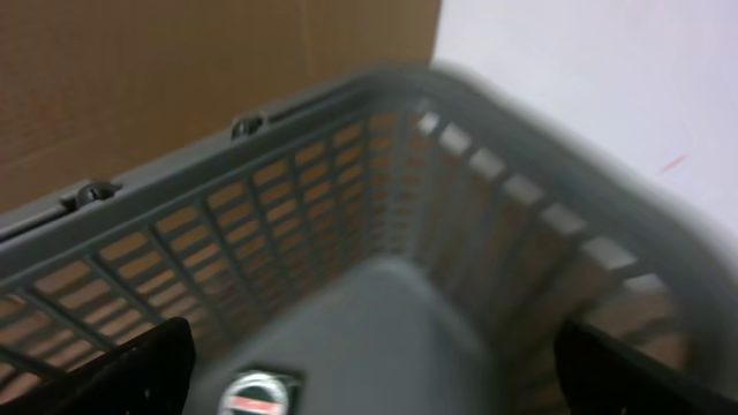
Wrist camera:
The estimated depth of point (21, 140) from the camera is 294 millimetres.
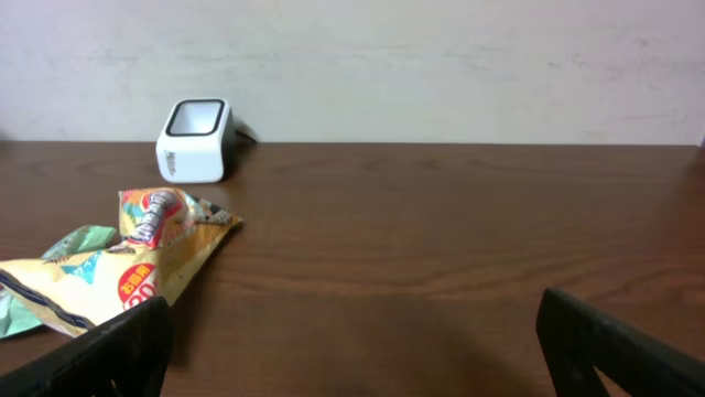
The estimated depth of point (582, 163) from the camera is 537 millimetres.
